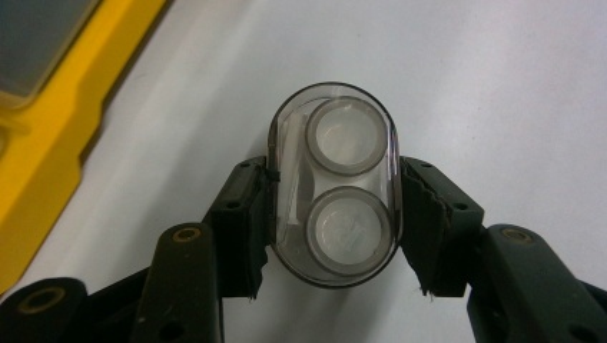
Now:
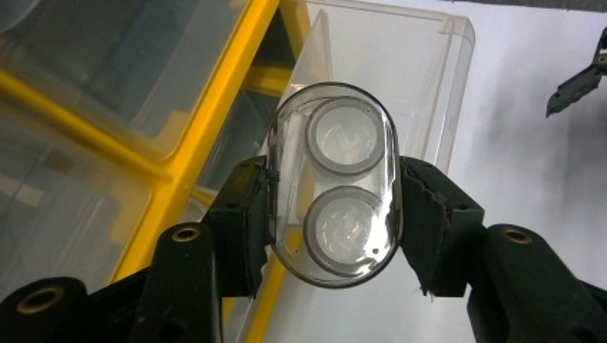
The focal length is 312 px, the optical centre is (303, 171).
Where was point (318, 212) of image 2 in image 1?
moved
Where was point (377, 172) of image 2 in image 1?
moved
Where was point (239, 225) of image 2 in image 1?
on the gripper
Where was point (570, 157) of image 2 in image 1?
out of view
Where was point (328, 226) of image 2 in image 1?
moved
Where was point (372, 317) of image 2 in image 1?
[349, 66]
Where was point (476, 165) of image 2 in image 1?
out of view
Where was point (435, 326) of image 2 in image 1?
[474, 90]
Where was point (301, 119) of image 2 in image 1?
moved
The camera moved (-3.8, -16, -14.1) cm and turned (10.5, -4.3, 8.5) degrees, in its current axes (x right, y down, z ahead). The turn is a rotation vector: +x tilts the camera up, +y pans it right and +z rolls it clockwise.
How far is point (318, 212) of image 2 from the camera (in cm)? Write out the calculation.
In image 1: it moved, so can't triangulate
Depth ~ 8.0 cm
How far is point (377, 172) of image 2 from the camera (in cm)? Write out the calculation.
In image 1: it moved, so can't triangulate
Depth ~ 8.4 cm
